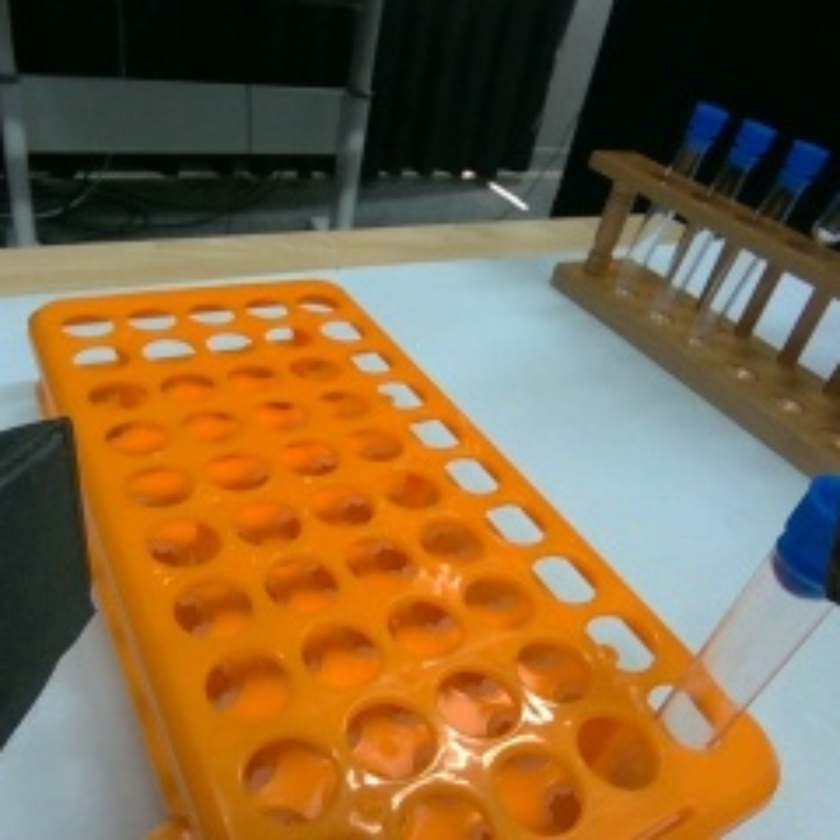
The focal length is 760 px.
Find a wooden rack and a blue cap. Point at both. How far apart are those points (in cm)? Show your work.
Wooden rack: pixel (796, 407), depth ≈ 38.2 cm
Blue cap: pixel (803, 544), depth ≈ 13.6 cm
Offset in the image plane ≈ 13.6 cm
Depth offset = 38.2 − 13.6 = 24.6 cm
Straight-line distance = √(offset in the image plane² + depth offset²) = √(13.6² + 24.6²) = 28.1 cm
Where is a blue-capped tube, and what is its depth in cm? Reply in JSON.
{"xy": [708, 120], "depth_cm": 38.8}
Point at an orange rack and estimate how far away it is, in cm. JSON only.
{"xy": [404, 666], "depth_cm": 17.3}
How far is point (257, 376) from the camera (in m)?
0.264
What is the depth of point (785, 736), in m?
0.234
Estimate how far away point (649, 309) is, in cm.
44.3
